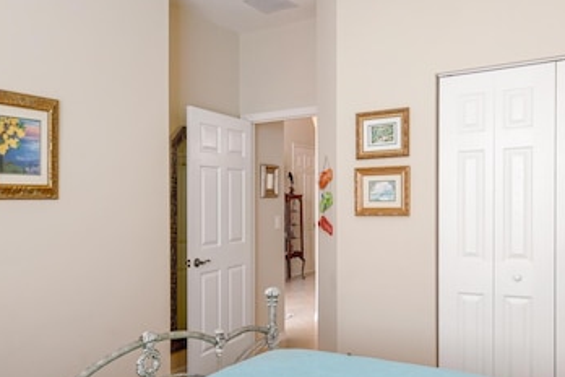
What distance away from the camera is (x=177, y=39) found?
12.0 ft

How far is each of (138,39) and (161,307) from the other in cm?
166

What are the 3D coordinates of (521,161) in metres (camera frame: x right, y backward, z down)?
(1.26, -2.42, -0.14)

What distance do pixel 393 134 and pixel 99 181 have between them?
170cm

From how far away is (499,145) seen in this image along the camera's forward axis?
249 centimetres

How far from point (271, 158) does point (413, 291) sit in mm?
2316

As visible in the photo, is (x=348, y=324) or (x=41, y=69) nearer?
(x=41, y=69)

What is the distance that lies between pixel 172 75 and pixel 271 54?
0.92 m

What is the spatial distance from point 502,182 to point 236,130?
2231 millimetres

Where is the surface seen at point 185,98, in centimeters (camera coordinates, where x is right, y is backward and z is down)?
(-72, -373, -68)

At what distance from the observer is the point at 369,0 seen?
2.92 meters

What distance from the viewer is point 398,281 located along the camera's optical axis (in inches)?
109

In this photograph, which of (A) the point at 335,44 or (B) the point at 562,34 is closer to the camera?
(B) the point at 562,34

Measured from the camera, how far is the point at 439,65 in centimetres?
268

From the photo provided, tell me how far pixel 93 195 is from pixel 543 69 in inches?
98.0

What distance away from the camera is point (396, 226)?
2.79 m

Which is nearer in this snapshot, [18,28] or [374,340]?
[18,28]

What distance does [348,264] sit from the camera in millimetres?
2948

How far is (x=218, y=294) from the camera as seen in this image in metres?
3.74

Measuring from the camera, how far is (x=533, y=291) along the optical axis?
2.37 meters

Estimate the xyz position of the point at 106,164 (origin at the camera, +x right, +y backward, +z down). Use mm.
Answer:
(-977, -2777, -129)
